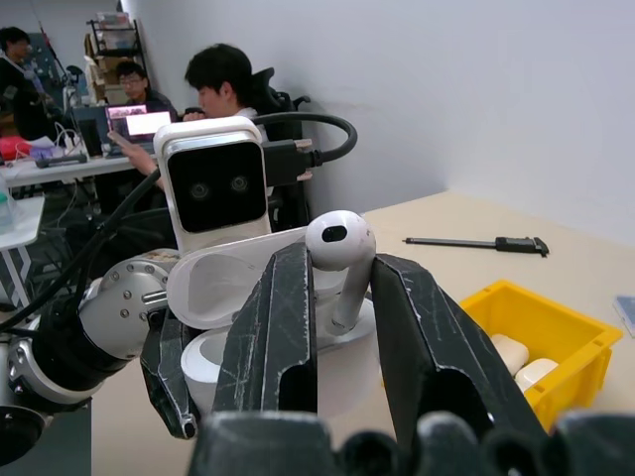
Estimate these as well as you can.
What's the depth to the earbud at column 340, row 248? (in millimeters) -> 92 mm.
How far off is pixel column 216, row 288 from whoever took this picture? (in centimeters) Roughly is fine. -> 14 cm.
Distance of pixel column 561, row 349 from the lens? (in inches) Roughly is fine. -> 14 in.
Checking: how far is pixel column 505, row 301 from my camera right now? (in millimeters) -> 400 mm.
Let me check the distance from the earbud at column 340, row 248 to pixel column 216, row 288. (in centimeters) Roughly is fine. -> 7 cm.
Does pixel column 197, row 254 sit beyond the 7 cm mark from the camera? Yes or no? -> Yes.
